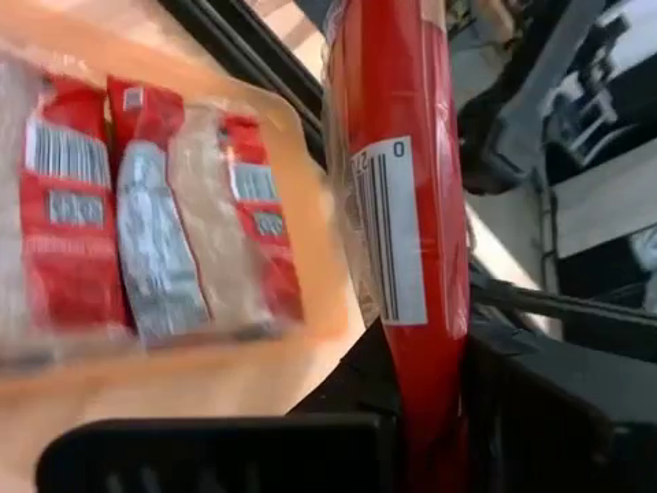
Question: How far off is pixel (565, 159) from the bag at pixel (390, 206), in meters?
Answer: The distance is about 3.927m.

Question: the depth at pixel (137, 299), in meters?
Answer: Somewhere near 0.214m.

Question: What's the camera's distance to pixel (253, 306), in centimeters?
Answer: 25.7cm, roughly.

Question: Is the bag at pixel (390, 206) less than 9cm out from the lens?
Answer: yes

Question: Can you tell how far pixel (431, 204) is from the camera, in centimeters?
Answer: Estimated at 6.9cm.

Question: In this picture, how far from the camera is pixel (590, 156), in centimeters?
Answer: I'd say 330.3cm.

